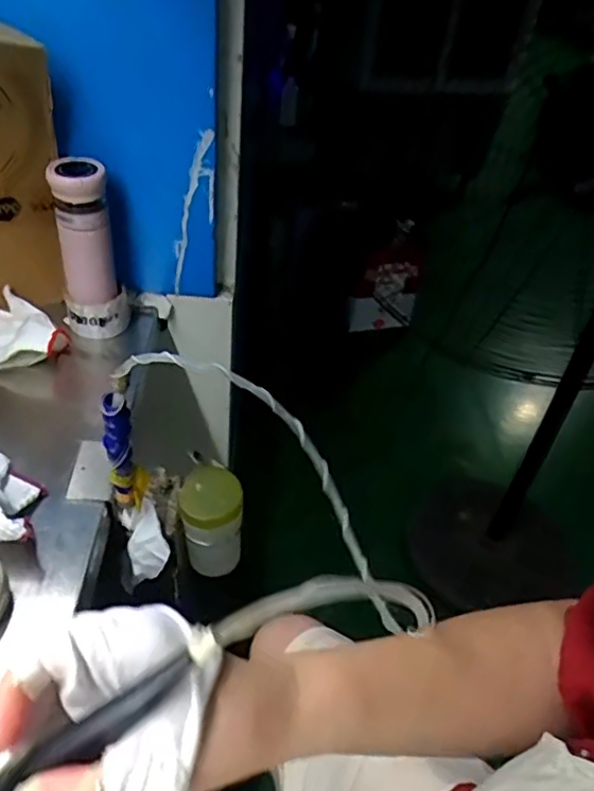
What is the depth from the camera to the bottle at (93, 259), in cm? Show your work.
Opposite edges: (76, 157), (101, 340)
Physical size across the line of sight ≈ 25.0 cm
Size in the image = sqrt((101 - 76)^2 + (340 - 157)^2) = 185 px
Focal length ≈ 630 px
Distance from the camera = focal length * physical size / size in the image = 630 * 25.0 / 185 = 85.1 cm
